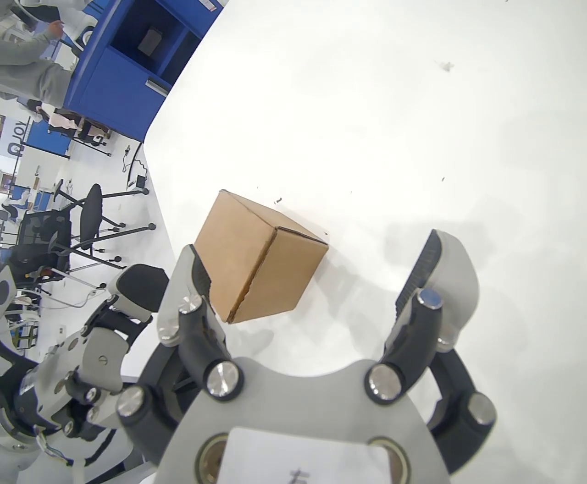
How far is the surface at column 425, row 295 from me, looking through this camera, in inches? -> 2.9 inches.
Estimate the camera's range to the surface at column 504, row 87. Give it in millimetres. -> 165 millimetres.
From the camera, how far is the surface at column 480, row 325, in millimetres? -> 148 millimetres.
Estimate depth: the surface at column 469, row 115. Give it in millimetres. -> 175 millimetres.
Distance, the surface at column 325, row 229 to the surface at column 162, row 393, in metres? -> 0.178 metres.
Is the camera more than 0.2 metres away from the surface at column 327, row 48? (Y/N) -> Y.
